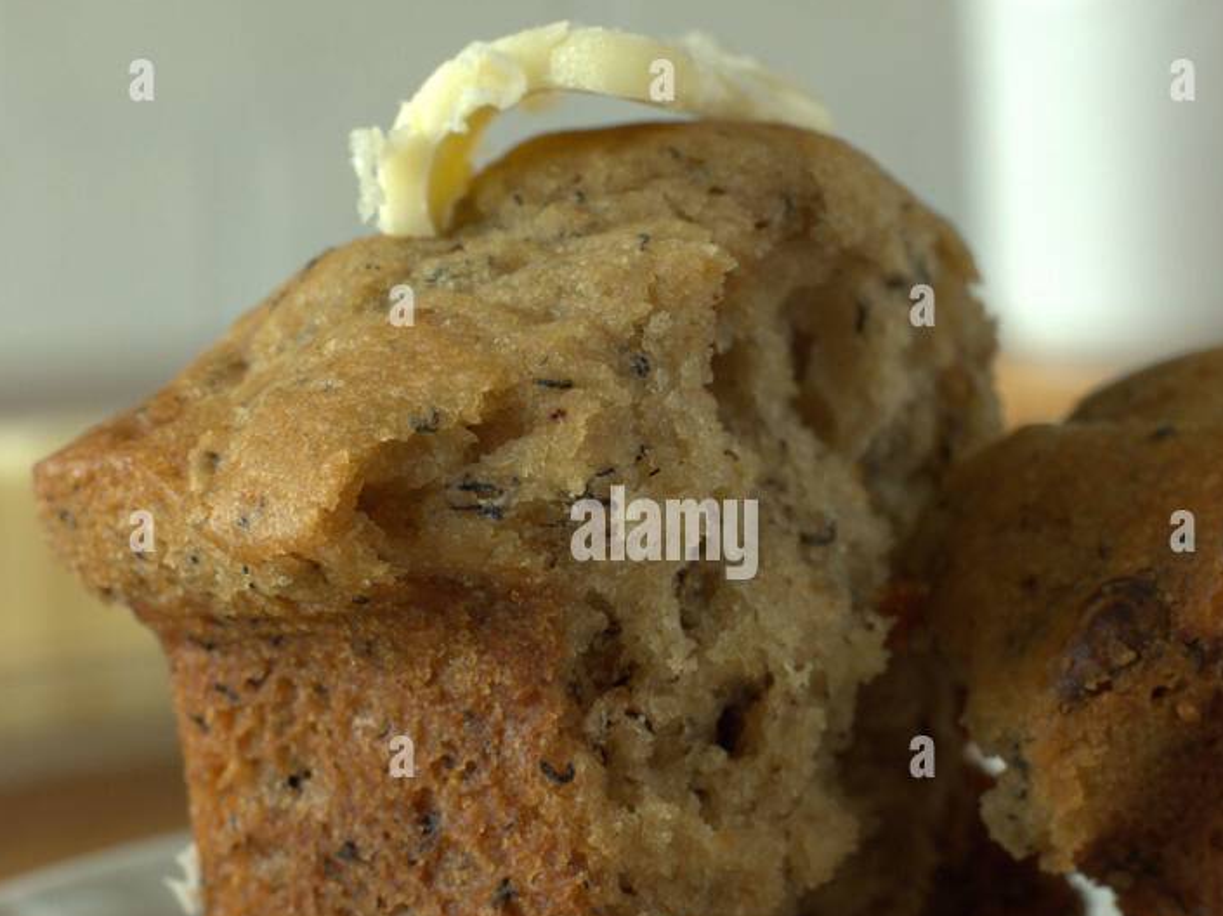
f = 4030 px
Q: So how long's the muffin top at (550, 380)? Report lengths in meters.
A: 0.069
Q: Camera-to-banana muffin at (564, 613) range? Report lengths in meters.
A: 0.279
